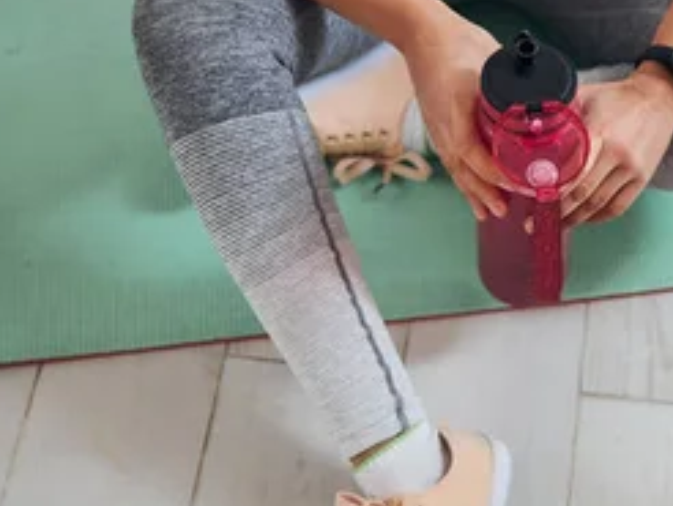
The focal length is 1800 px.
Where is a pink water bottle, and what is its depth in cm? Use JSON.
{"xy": [532, 168], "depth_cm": 118.1}
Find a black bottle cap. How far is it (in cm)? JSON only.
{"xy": [529, 75], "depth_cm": 114.1}
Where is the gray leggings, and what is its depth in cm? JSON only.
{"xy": [294, 42], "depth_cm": 132.1}
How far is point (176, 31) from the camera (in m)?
1.252
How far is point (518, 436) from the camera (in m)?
1.478
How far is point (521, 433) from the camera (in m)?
1.479
